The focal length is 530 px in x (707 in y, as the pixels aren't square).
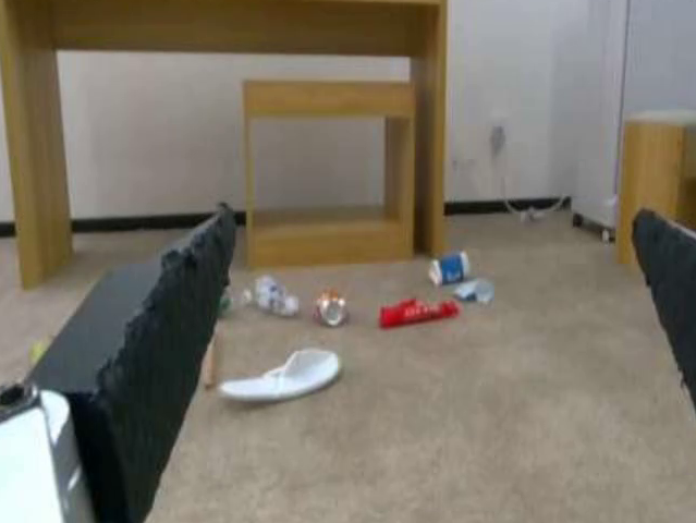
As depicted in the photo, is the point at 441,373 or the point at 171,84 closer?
the point at 441,373

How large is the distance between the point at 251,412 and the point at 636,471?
0.698 m

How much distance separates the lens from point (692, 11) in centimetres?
189.8

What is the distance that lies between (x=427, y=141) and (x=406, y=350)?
0.773 metres

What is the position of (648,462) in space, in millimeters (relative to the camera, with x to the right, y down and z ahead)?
(520, 262, 863)

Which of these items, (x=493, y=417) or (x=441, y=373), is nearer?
(x=493, y=417)

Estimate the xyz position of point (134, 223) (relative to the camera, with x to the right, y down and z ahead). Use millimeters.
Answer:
(-897, -121, 2267)

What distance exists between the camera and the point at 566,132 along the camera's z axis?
251.7cm

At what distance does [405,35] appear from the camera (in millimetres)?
1997

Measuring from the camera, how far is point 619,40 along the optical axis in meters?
1.916

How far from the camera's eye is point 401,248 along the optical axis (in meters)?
1.857

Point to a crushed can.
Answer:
(332,308)

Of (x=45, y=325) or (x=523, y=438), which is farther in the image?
(x=45, y=325)

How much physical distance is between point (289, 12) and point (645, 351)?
56.55 inches

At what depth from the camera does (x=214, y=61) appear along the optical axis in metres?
2.225

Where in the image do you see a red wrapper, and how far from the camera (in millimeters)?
[418,314], 1367 millimeters

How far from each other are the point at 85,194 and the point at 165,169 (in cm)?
32.2

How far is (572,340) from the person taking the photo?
1.269 metres

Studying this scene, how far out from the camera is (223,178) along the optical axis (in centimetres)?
229.6
